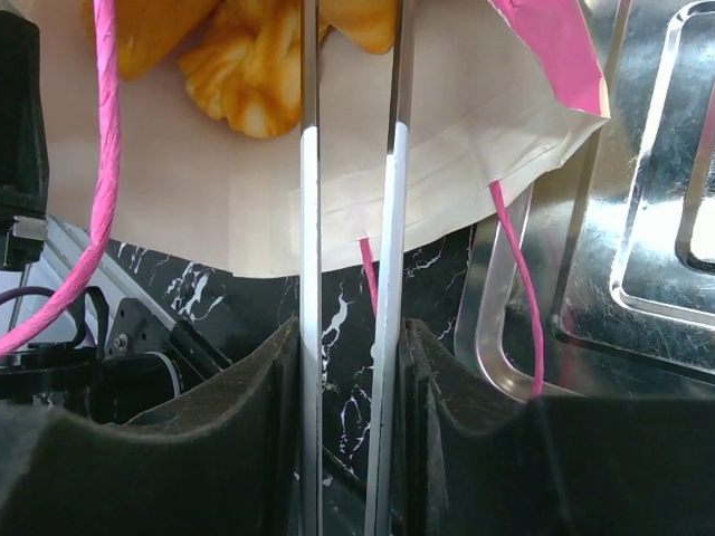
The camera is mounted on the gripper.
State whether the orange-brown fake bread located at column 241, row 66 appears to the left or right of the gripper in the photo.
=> left
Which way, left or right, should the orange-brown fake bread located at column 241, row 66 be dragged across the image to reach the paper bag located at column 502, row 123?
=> right
